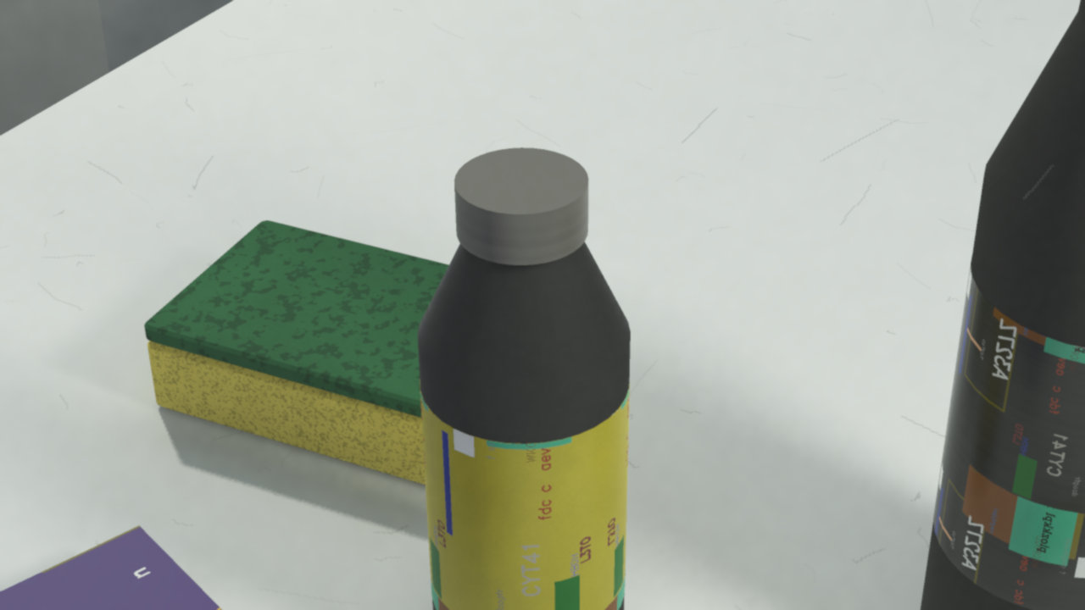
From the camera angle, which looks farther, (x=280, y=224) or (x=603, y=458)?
(x=280, y=224)

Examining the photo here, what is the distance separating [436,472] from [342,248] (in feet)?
0.53

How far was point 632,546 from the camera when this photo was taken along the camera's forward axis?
0.50 metres

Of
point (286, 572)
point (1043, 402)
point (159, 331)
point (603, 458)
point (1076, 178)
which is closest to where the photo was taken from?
point (1076, 178)

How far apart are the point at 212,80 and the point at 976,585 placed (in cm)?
42.7

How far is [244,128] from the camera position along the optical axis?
2.332 ft

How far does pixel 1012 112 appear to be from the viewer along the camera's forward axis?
28.23 inches

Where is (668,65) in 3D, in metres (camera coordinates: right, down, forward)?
(0.053, -0.100, 0.754)

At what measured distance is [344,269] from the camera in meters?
0.56

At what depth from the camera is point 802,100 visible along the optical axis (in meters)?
0.73

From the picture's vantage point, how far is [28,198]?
66.6cm

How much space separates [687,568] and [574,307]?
12.0 cm

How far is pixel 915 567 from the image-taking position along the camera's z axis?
0.49m

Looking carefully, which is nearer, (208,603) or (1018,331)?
(1018,331)

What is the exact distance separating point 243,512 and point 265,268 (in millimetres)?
87

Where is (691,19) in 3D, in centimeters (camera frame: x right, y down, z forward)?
(6.5, -12.6, 79.2)

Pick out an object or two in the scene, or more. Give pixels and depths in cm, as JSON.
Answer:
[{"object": "bottle", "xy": [525, 397], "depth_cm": 40.4}]

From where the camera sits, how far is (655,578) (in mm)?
492
